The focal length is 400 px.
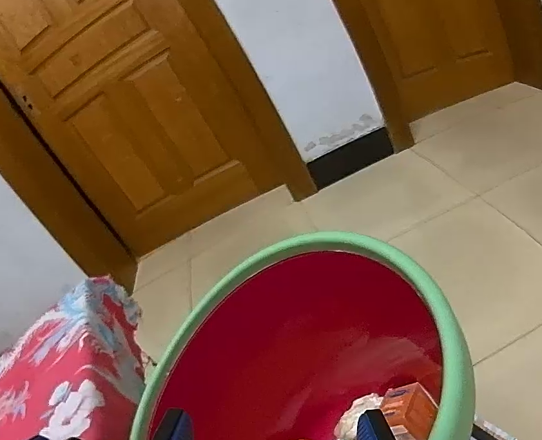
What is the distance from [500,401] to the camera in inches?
23.69

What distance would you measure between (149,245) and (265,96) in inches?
35.51

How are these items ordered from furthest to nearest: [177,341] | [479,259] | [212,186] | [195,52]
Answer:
[212,186], [195,52], [479,259], [177,341]

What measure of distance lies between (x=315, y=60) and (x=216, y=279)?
2.814 feet

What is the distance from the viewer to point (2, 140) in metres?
1.251

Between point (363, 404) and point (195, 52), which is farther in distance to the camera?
point (195, 52)

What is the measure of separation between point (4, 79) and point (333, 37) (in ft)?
4.354

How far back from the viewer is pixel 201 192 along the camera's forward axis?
1736 millimetres

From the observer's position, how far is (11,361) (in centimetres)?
39.8

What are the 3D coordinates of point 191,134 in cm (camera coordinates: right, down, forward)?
(-32.3, -36.2, 161.4)

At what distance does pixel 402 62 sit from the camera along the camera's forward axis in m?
1.581

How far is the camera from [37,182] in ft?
4.549

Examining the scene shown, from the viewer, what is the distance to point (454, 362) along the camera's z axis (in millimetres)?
175

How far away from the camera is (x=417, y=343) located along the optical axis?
0.306 meters

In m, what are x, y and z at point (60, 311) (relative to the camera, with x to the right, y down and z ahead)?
(-0.252, 0.097, 0.420)

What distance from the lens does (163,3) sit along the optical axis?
1338mm

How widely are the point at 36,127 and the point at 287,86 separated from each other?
3.497ft

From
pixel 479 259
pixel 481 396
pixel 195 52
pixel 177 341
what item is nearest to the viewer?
pixel 177 341

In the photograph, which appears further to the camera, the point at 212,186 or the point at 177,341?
the point at 212,186

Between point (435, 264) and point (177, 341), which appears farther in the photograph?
point (435, 264)

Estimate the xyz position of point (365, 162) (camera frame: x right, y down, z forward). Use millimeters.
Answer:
(364, -238, 1537)

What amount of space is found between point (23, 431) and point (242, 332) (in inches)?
8.86

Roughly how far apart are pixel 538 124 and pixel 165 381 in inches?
62.87
